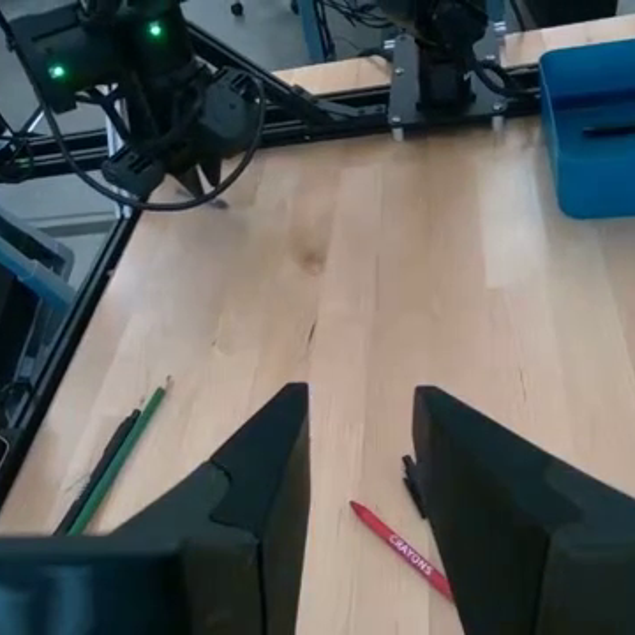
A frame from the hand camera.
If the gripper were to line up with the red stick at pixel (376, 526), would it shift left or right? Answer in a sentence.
For alignment with the red stick at pixel (376, 526), the direction of travel is right.
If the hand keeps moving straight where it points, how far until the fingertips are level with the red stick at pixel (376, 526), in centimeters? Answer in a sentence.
In the gripper's forward direction, the gap from the tips to the red stick at pixel (376, 526) measures 19.9 cm.
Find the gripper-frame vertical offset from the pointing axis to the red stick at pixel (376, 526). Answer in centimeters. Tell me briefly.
Move 20.1 cm down.
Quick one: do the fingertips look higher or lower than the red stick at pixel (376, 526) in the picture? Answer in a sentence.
In the picture, the fingertips appear higher than the red stick at pixel (376, 526).
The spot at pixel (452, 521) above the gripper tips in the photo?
No.
